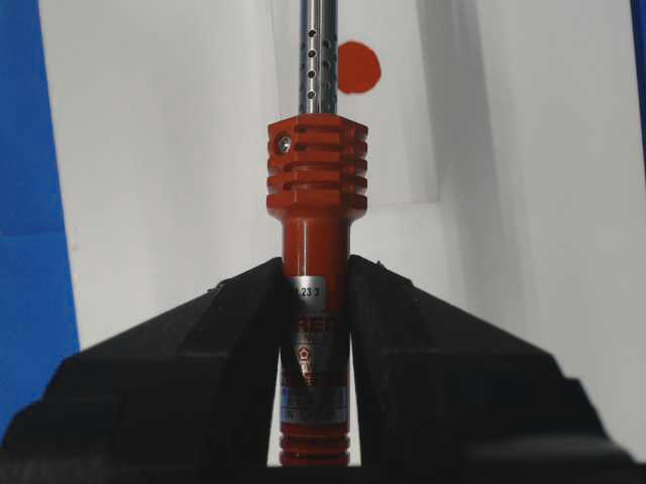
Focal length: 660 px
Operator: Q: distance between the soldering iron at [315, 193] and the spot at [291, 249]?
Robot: 0.015 m
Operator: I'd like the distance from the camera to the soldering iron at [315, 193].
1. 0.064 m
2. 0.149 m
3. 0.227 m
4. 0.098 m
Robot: 2
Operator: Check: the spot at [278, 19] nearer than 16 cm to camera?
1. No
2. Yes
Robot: 1
